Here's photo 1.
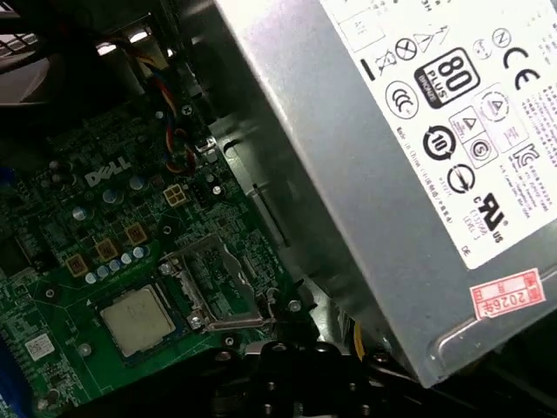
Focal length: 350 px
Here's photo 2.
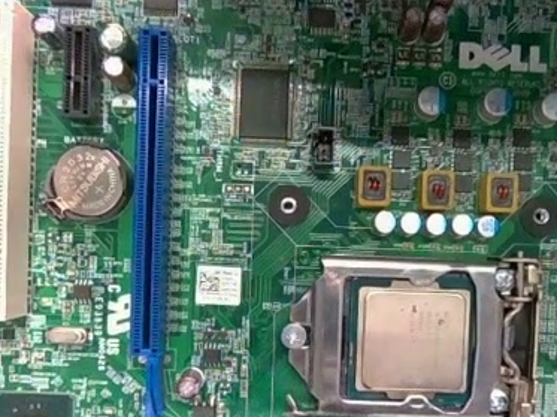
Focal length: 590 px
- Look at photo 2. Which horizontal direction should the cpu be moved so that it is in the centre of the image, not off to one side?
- left
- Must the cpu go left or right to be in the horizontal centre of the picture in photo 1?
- right
